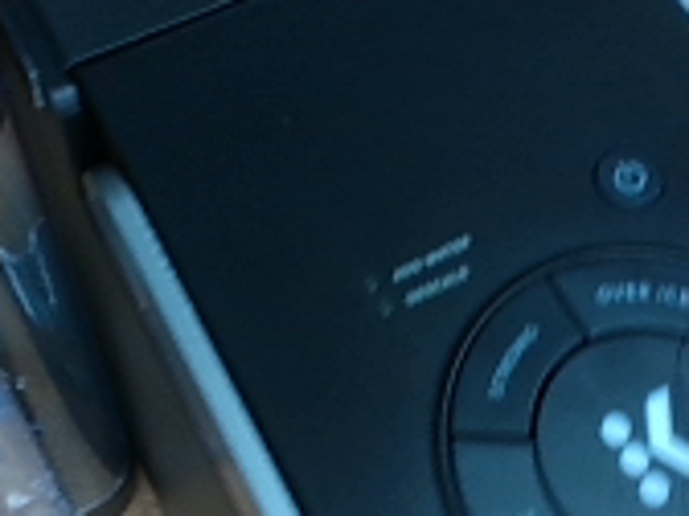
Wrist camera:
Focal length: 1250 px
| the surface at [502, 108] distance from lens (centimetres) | 22.5 |
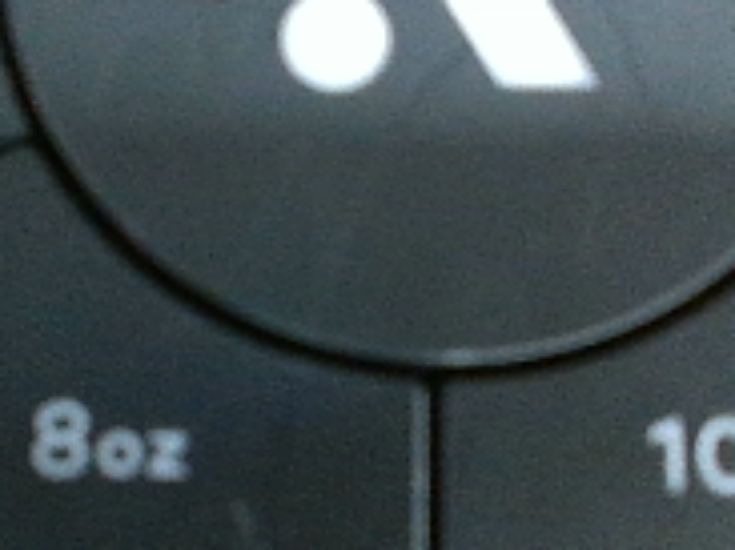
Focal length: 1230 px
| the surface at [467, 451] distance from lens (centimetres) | 5.2 |
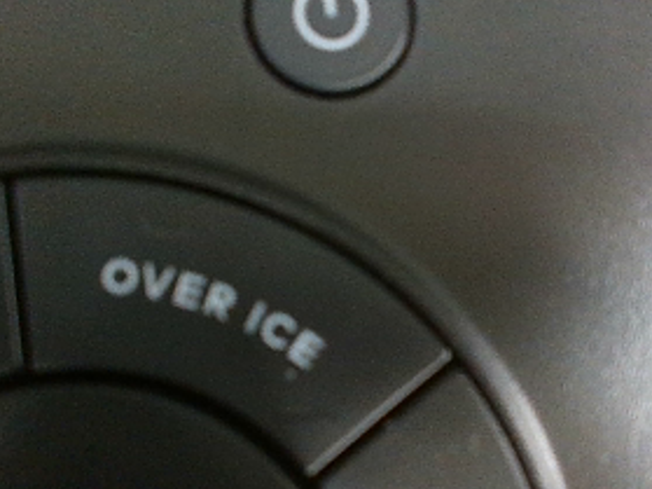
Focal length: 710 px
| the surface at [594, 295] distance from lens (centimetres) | 5.2 |
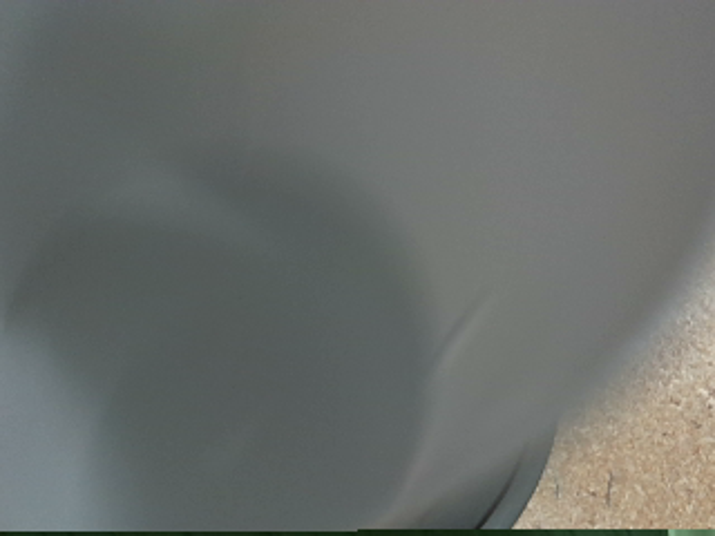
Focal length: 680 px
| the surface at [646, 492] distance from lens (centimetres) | 16.6 |
